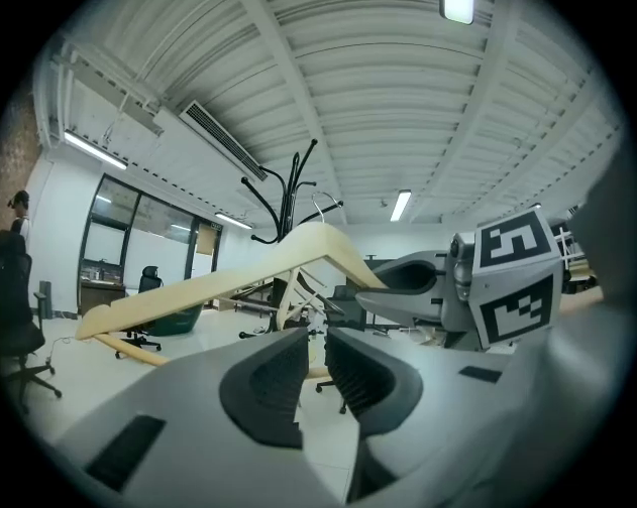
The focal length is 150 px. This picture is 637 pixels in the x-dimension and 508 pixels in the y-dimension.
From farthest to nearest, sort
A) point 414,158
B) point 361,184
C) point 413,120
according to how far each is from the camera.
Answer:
1. point 361,184
2. point 414,158
3. point 413,120

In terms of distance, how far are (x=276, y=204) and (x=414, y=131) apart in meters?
4.699

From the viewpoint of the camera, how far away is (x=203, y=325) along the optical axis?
406.6 centimetres

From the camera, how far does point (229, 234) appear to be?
7.216 m

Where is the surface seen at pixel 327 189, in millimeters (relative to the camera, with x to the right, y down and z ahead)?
(262, -1864, 4207)

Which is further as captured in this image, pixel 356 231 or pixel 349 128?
pixel 356 231

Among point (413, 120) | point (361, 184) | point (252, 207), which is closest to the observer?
point (413, 120)

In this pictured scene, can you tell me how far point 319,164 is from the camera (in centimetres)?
316.2

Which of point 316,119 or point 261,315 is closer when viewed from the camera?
point 316,119

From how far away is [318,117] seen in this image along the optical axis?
6.410ft

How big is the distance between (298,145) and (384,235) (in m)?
4.454

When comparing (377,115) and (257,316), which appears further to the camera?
(257,316)

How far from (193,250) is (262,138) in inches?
230.66

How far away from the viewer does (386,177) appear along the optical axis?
336.0cm

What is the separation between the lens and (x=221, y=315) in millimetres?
5395

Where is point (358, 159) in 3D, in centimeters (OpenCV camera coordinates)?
(86.9, -202.8, 288.9)

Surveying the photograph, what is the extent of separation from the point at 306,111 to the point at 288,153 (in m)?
1.222

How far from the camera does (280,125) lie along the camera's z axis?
83.33 inches

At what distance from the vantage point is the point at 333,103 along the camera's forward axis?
5.512 ft

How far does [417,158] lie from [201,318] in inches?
318.52

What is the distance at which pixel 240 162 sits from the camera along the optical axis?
258.1 cm

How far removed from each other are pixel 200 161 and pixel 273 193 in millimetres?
2254

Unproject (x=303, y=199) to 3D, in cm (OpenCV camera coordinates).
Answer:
(-50.3, -181.4, 482.8)
